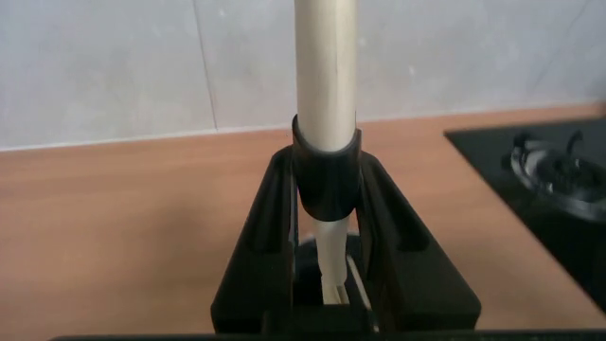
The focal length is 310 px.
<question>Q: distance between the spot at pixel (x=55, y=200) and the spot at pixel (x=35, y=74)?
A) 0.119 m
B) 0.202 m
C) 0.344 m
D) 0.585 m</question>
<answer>B)</answer>
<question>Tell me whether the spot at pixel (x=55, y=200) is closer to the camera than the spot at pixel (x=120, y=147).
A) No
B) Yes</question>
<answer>B)</answer>
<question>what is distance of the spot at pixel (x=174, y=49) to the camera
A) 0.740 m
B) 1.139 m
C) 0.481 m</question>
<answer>C)</answer>
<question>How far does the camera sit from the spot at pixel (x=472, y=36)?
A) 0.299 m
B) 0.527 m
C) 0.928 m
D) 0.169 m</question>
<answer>B)</answer>
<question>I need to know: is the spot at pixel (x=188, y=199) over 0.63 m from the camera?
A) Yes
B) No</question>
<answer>B)</answer>
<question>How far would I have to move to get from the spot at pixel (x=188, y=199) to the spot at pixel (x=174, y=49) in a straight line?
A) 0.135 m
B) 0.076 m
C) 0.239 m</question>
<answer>C)</answer>
